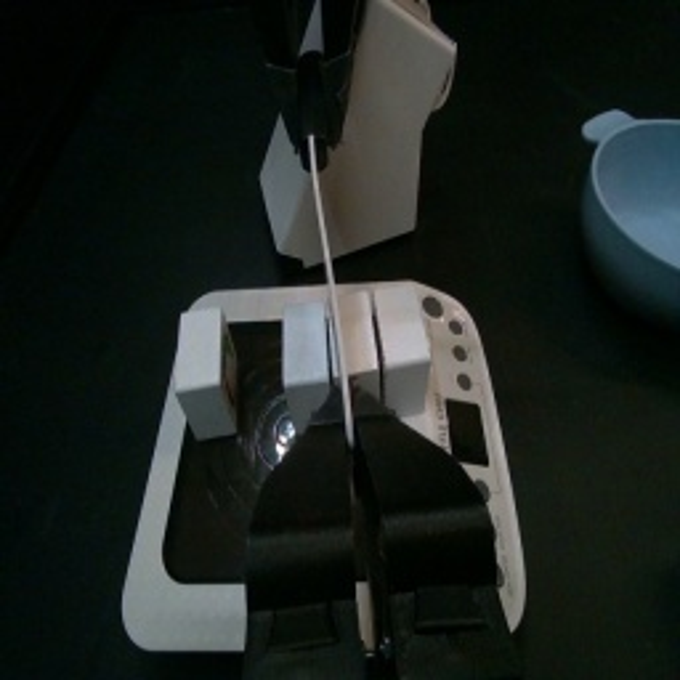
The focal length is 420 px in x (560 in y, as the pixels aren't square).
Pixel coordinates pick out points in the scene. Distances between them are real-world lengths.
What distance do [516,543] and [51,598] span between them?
0.210m

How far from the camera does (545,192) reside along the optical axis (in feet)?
0.993

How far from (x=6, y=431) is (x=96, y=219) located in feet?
0.453

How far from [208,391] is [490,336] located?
0.525 feet

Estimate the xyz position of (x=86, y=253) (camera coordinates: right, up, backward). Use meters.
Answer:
(-0.184, 0.049, -0.298)

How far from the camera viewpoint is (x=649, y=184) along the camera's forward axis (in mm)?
277

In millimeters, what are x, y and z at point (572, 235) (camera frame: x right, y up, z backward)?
(157, 55, -281)

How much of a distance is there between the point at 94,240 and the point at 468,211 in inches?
10.78

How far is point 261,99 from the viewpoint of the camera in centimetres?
38.4

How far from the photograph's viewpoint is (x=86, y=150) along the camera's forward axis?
0.364m

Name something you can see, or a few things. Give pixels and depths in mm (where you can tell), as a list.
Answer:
- roll [229,375]
- white knife block [386,120]
- blade [330,272]
- board [189,572]: 176 mm

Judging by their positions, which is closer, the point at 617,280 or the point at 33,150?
the point at 617,280

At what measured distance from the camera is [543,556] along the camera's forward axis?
0.186m

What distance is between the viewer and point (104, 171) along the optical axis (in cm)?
34.6

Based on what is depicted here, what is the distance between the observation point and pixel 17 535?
20.2 centimetres

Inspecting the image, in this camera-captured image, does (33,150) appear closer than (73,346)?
No

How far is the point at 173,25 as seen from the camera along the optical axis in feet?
1.569

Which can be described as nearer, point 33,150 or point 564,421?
point 564,421
